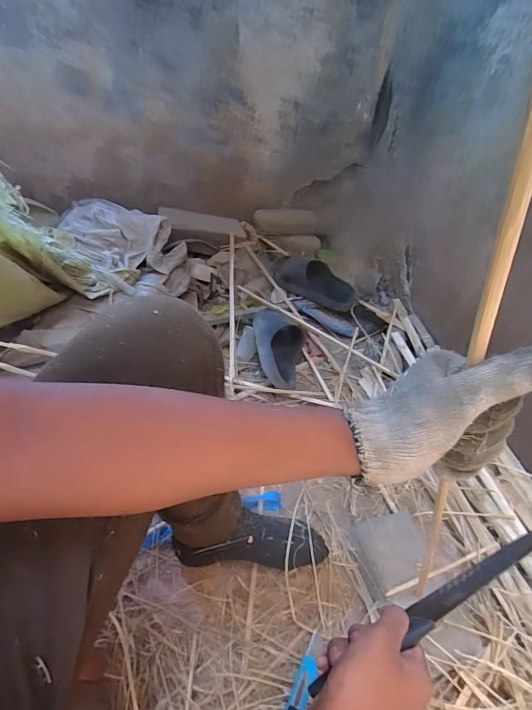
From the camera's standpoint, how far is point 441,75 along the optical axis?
0.91m

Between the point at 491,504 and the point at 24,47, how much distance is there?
1.43 meters

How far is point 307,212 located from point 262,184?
0.569ft

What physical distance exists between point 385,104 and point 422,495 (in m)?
1.06

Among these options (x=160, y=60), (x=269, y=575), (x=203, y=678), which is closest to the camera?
(x=203, y=678)

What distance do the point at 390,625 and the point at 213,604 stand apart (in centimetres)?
34.9

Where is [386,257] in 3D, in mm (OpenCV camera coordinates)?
(356, -288, 1155)

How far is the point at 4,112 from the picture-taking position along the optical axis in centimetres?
101.8

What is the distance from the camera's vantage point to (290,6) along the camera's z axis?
0.96 meters

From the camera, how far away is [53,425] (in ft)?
0.73

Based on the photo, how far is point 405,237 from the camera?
1076mm

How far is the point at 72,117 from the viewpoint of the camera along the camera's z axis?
104.8 cm

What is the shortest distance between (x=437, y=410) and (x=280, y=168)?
1176 mm

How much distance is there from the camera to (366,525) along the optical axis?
0.65 metres

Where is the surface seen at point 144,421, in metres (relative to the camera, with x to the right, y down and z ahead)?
(-0.076, 0.042, 0.245)

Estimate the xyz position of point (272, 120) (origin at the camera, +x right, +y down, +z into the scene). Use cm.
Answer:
(1.9, -68.1, 113.6)

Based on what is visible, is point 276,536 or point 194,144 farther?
point 194,144

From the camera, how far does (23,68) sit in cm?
96.9

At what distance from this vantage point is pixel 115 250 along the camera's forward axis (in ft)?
3.32

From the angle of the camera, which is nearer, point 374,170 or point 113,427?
point 113,427

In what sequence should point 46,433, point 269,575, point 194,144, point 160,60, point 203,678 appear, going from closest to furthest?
point 46,433
point 203,678
point 269,575
point 160,60
point 194,144

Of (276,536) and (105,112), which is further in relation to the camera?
(105,112)

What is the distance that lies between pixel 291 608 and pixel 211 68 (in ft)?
3.98
